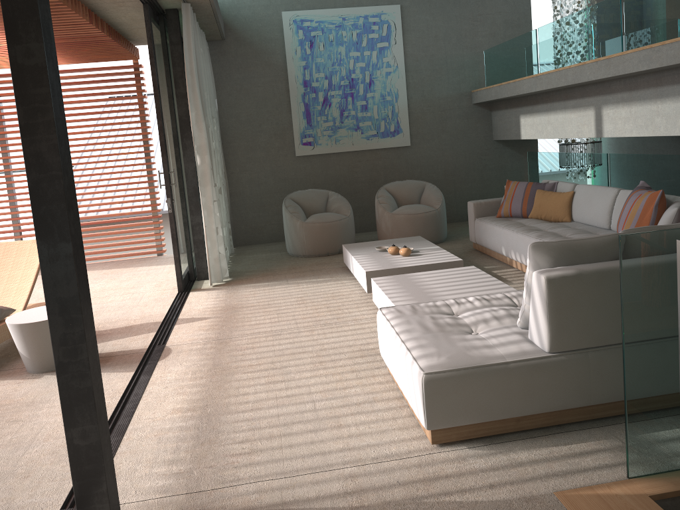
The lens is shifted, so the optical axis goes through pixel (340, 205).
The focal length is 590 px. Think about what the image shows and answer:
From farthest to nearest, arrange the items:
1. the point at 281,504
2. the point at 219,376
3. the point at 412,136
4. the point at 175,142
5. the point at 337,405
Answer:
the point at 412,136
the point at 175,142
the point at 219,376
the point at 337,405
the point at 281,504

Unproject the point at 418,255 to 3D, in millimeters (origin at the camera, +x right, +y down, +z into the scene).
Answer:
(750, 483, 5637)

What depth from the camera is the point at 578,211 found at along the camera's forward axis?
5.82m

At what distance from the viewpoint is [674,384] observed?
2303 millimetres

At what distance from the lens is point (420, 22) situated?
863 cm

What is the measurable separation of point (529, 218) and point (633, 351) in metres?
4.06

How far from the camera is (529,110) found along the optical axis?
7685 millimetres

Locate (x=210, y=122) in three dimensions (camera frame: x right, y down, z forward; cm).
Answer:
(-151, -97, 685)

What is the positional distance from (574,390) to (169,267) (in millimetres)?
5838

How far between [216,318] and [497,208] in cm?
345

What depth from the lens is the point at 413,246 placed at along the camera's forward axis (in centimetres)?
615

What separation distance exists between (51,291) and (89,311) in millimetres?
165

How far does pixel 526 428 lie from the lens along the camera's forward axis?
8.95 ft

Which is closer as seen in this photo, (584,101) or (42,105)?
(42,105)

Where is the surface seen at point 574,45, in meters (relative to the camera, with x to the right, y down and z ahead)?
(2.52, -1.73, 6.32)

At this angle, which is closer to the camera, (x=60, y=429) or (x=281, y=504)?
(x=281, y=504)

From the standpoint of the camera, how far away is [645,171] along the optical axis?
6.29m

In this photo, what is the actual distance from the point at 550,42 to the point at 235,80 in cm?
422

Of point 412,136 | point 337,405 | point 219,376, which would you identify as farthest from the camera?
point 412,136

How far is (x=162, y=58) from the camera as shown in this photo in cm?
645

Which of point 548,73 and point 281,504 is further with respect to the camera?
point 548,73

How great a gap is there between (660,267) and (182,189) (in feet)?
16.9

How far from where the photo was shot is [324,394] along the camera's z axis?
3.33 meters
